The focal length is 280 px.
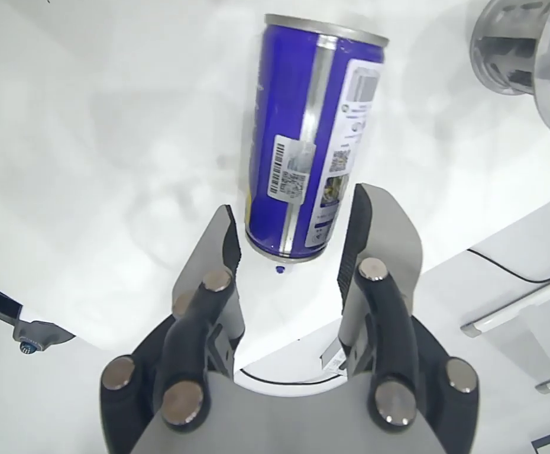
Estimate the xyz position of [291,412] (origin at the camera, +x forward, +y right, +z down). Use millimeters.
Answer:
(61, 3, 38)

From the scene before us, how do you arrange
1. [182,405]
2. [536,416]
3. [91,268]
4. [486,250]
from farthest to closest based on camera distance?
[536,416], [486,250], [91,268], [182,405]

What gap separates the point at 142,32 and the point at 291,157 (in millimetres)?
92

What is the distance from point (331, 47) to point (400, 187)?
9.4 cm

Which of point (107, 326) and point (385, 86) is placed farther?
point (107, 326)

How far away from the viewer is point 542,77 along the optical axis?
0.066 metres

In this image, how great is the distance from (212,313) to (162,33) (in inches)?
4.74

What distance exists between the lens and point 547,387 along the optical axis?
1.263 meters

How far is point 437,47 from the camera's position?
10.8cm

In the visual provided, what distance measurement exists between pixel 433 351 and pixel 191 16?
15.1cm

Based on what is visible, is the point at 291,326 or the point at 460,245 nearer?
the point at 460,245

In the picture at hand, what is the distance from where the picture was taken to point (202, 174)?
162 mm

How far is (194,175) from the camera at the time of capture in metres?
0.163

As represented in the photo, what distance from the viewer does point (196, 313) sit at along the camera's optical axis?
81mm

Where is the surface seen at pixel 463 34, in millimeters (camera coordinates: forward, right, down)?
(103, 79, -80)

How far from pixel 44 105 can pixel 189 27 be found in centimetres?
9.1

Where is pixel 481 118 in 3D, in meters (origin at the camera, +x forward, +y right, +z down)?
(0.122, 0.098, -0.050)

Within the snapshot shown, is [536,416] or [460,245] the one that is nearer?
[460,245]

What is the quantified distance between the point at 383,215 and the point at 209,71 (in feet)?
0.332

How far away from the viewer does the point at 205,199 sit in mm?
171

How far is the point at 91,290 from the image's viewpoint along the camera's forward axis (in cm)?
23.1

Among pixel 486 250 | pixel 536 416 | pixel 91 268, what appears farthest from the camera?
pixel 536 416

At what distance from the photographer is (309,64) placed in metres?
0.083
